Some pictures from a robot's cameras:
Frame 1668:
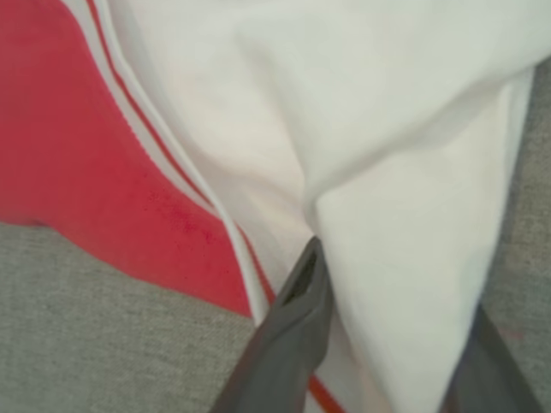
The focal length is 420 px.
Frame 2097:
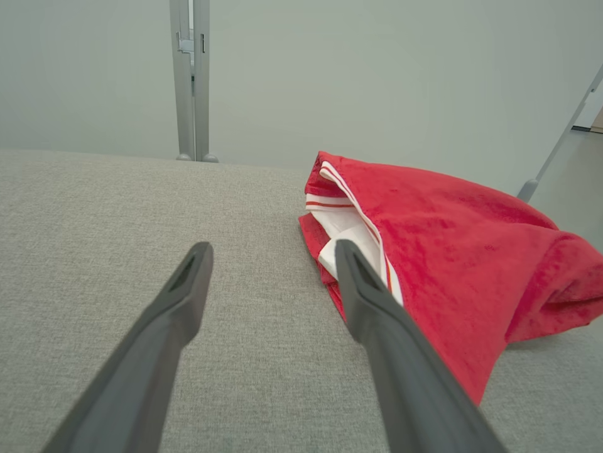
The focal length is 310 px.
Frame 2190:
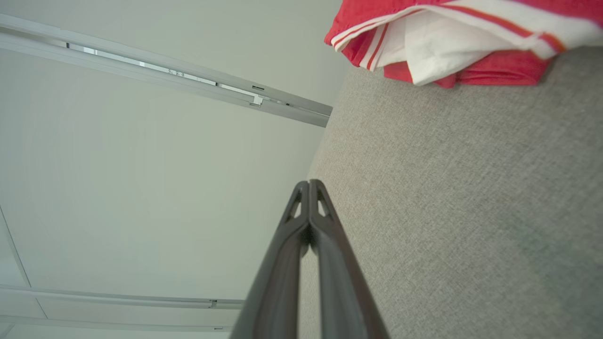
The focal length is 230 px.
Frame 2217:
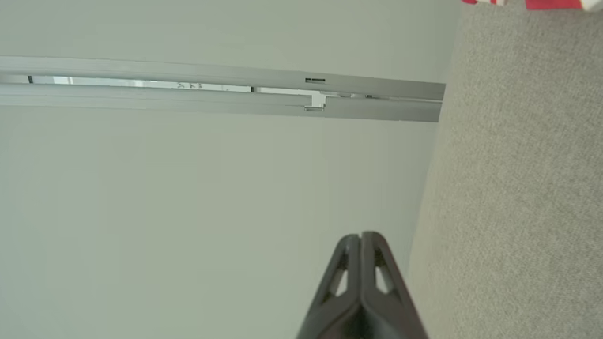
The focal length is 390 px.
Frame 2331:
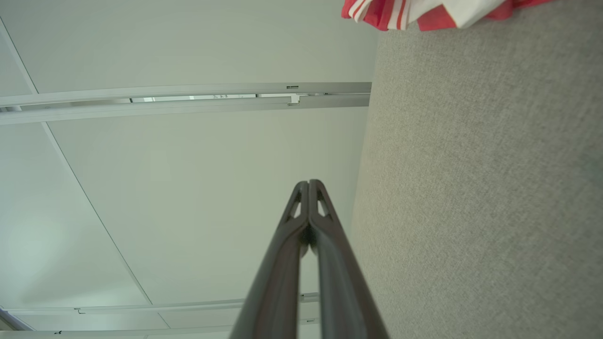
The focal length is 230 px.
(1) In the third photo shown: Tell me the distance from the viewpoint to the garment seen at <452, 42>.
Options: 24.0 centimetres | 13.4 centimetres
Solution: 13.4 centimetres
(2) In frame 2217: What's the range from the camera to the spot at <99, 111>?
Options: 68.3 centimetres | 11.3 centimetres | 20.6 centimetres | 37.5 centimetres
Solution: 68.3 centimetres
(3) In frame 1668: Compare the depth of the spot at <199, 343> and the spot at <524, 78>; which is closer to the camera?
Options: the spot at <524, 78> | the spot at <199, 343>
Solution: the spot at <524, 78>
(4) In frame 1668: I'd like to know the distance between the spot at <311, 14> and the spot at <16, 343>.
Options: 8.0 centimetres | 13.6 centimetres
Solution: 13.6 centimetres
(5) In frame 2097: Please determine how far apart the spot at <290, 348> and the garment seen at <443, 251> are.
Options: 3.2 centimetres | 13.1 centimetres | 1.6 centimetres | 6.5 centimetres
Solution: 13.1 centimetres
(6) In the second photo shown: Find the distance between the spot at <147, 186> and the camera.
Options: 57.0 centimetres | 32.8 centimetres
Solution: 32.8 centimetres
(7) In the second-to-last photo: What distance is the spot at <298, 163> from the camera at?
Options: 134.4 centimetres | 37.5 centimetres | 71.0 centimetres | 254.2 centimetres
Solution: 71.0 centimetres
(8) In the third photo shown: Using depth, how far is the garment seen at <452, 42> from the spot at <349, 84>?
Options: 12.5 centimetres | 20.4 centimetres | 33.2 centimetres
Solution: 20.4 centimetres
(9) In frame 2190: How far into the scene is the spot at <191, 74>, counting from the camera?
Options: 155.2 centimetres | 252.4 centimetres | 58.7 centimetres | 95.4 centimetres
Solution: 58.7 centimetres
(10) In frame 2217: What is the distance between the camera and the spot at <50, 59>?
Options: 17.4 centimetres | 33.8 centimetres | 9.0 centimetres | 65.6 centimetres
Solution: 65.6 centimetres
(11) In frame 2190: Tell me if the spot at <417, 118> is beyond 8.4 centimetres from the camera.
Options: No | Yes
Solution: Yes
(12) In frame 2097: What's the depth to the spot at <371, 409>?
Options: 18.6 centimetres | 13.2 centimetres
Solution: 18.6 centimetres
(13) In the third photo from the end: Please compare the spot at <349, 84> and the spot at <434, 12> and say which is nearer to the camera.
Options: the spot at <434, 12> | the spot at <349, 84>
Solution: the spot at <434, 12>
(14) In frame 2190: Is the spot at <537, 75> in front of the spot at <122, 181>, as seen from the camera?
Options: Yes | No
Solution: Yes
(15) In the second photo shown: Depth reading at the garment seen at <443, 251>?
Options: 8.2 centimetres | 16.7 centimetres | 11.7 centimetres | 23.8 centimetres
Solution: 23.8 centimetres
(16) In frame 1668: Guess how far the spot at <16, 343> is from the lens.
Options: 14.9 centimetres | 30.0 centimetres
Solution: 14.9 centimetres
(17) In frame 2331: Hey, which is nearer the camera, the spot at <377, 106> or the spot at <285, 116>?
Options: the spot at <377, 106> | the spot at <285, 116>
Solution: the spot at <377, 106>
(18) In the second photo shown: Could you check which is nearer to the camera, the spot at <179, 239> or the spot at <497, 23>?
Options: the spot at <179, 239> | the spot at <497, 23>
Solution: the spot at <179, 239>
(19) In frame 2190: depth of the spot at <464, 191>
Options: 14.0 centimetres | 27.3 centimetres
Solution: 14.0 centimetres
